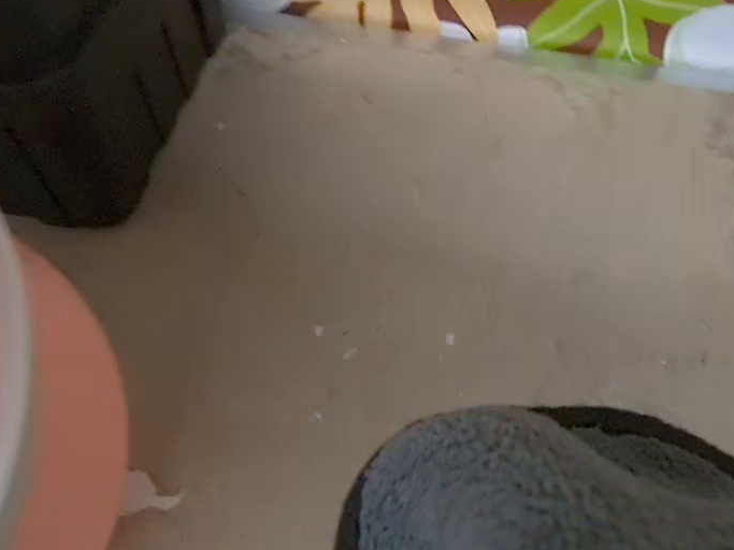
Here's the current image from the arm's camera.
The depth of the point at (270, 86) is 52.6 cm.
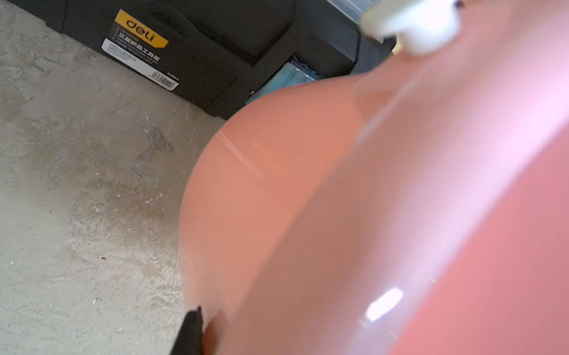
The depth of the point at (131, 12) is 25.8 cm.
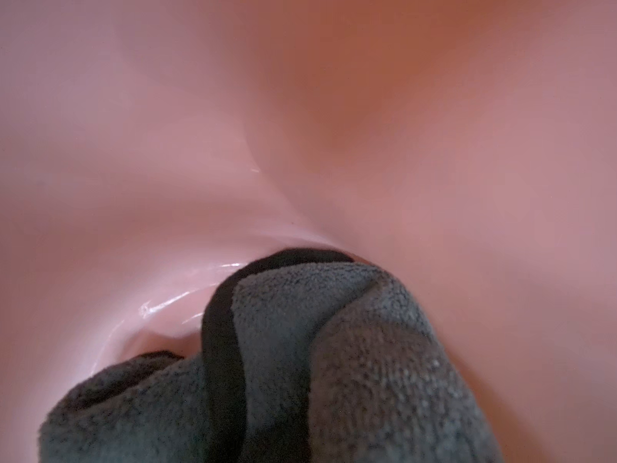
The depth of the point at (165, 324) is 8.8 cm.
